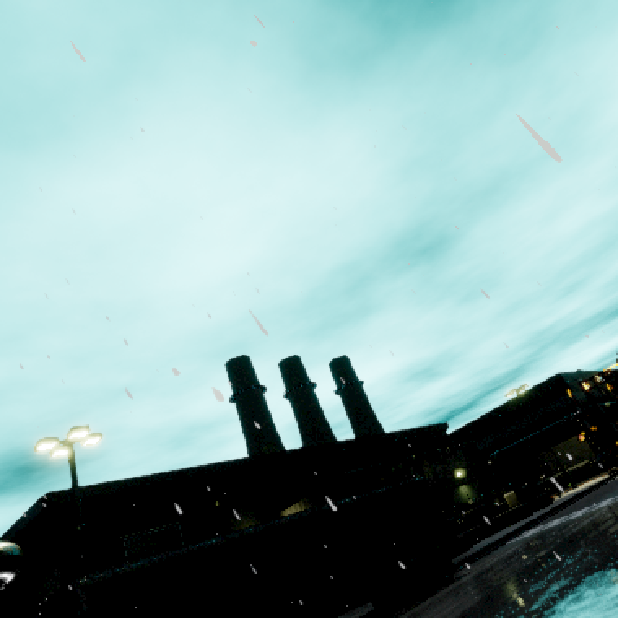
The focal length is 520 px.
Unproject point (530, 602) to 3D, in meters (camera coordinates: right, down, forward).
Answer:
(4.68, 6.05, 11.53)

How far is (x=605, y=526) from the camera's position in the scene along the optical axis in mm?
17932

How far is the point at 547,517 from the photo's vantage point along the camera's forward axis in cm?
3273

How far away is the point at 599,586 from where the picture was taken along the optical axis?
33.5ft

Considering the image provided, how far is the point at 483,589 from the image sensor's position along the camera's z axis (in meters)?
16.3

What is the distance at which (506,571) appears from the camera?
17.8 metres

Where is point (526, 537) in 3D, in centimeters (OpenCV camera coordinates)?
(1076, 1102, 2680)

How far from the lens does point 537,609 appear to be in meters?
10.7

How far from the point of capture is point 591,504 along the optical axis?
28565 millimetres

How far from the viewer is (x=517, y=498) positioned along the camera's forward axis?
40.2 m

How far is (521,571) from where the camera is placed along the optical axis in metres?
16.4
